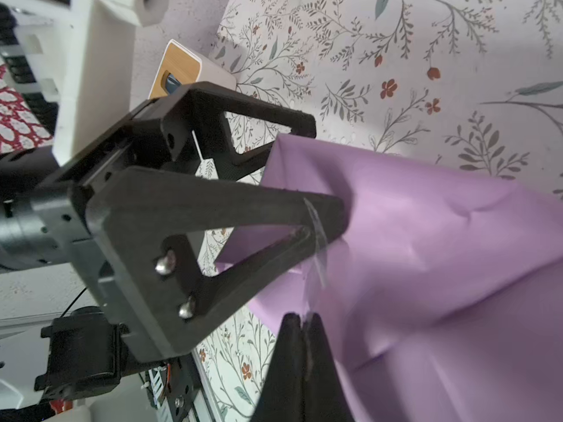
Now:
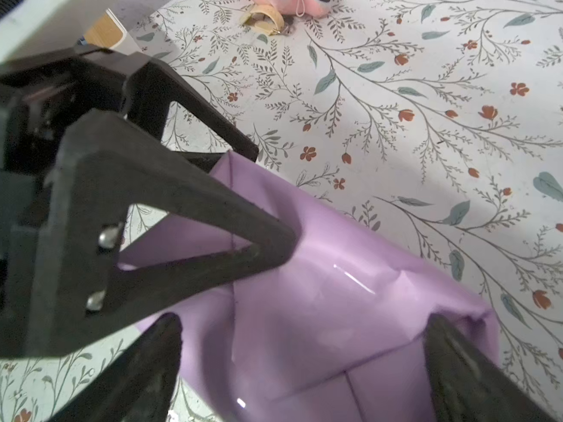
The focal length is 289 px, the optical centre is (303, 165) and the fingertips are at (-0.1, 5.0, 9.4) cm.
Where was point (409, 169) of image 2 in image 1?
[524, 47]
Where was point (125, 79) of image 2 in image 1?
[160, 122]
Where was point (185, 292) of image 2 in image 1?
[260, 283]
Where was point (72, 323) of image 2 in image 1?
[178, 329]
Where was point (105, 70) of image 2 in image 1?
[144, 122]
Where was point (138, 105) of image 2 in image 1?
[202, 130]
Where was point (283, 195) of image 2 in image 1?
[330, 162]
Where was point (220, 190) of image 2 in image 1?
[241, 192]
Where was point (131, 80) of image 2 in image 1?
[169, 118]
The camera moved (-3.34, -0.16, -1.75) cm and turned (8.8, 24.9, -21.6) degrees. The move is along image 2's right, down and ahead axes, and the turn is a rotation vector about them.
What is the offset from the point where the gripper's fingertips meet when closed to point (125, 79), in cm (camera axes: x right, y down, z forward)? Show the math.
In image 1: (160, 122)
Lens distortion: small
Without the rotation = (160, 122) rotated by (-8.8, -24.9, 21.6) degrees = (-11, 62)
Shift in x = -11 - 125 = -136 px
Pixels from centre = -11 - 303 = -314 px
Depth = (focal length * move right - pixels from centre * move ahead) / shift = (289 * (-3.34) - (-314) * (-1.75)) / (-136) = (-965.26 - 549.5) / (-136) = -1514.76 / (-136) = 11.1 cm
Right of the camera ~ -6.8 cm
Down from the camera ~ -3.1 cm
Offset = (right, down, depth) - fingertips = (-6.8, -3.1, 11.1) - (-0.1, 5.0, 9.4) = (-6.7, -8.1, 1.7) cm
Would the fingertips close on that exact spot? no
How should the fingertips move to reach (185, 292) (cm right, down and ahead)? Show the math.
In image 1: (260, 283)
Lens distortion: small
Without the rotation = (260, 283) rotated by (-8.8, -24.9, 21.6) degrees = (35, 313)
Shift in x = 35 - 185 = -150 px
Pixels from centre = 35 - 303 = -268 px
Depth = (focal length * move right - pixels from centre * move ahead) / shift = (289 * (-3.34) - (-268) * (-1.75)) / (-150) = (-965.26 - 469) / (-150) = -1434.26 / (-150) = 9.6 cm
Right of the camera ~ -3.9 cm
Down from the camera ~ 3.9 cm
Offset = (right, down, depth) - fingertips = (-3.9, 3.9, 9.6) - (-0.1, 5.0, 9.4) = (-3.8, -1.1, 0.2) cm
Would the fingertips close on that exact spot? maybe
